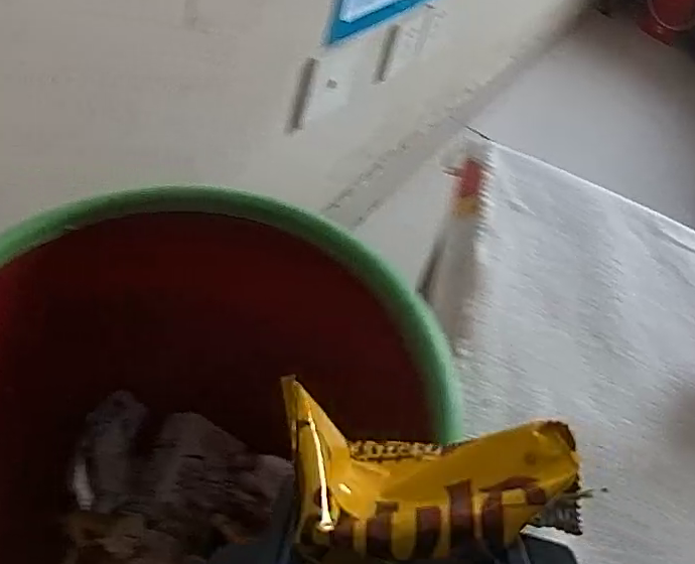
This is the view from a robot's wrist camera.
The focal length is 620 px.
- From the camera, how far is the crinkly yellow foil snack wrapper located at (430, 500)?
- 96 mm
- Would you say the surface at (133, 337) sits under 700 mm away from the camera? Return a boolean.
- True
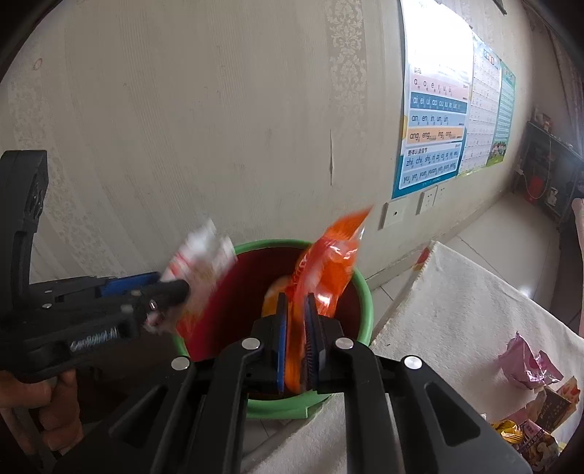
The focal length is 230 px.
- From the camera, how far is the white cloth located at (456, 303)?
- 251 mm
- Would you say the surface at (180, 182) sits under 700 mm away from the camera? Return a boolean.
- True
